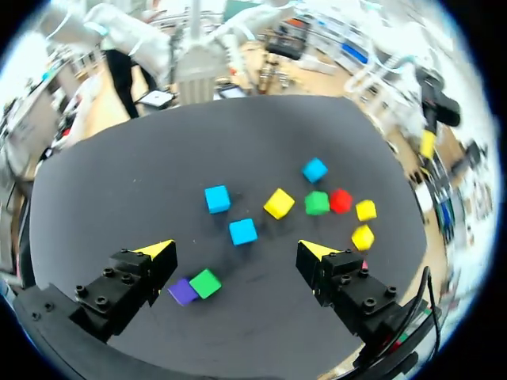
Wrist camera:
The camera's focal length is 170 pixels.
Measured point to point, the blue cube at (x=217, y=195) and the yellow cube at (x=280, y=202) are 9.4 centimetres apart.
The purple cube at (x=184, y=293) and the green cube at (x=204, y=283) sit about 3.1 centimetres from each other.
Looking at the yellow cube at (x=280, y=202) and the purple cube at (x=184, y=293), the camera sits closer to the purple cube.
